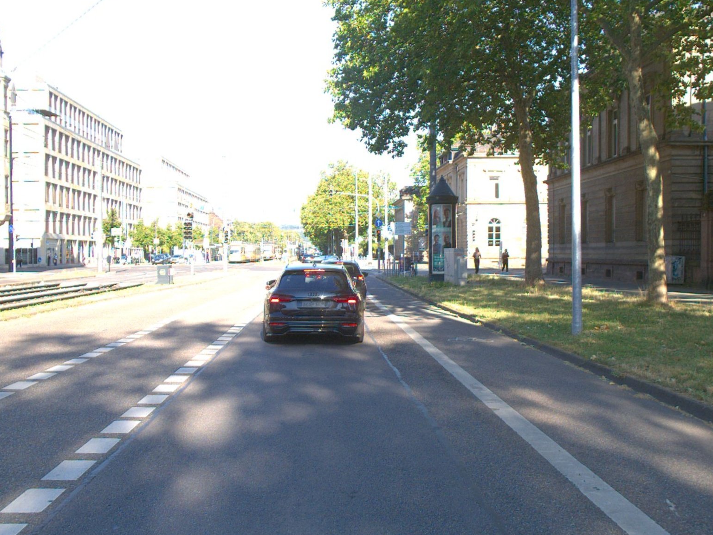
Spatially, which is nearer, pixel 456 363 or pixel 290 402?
pixel 290 402

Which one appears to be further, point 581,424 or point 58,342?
point 58,342

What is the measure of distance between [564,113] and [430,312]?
14027 mm

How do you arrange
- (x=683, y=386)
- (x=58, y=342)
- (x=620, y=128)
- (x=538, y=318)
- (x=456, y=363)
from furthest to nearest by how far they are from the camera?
(x=620, y=128)
(x=538, y=318)
(x=58, y=342)
(x=456, y=363)
(x=683, y=386)

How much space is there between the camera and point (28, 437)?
6.37 m

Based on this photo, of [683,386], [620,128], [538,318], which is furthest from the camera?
[620,128]

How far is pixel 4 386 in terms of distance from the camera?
8805mm

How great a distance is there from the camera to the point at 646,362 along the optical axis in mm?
10013

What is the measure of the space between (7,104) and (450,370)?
60.5 m

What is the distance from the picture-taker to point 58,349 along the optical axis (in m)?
12.1

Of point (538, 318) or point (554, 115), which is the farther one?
point (554, 115)

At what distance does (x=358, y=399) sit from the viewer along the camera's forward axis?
836 cm

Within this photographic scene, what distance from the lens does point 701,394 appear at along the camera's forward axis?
7992mm

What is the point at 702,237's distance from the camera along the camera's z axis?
27486mm

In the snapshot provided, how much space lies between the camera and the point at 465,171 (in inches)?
2884

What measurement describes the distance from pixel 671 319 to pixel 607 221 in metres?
22.6

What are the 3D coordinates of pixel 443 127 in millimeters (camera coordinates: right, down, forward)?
(3155, -4884, 27409)

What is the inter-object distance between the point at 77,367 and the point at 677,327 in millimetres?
10122

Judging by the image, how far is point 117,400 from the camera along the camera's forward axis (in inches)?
315

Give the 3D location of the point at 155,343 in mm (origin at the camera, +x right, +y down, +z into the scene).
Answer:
(-3608, 1299, 13404)

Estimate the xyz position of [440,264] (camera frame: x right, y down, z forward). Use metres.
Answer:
(4.33, -0.13, 38.70)

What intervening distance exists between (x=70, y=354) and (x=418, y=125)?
1983 cm

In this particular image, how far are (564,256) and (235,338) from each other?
3134cm
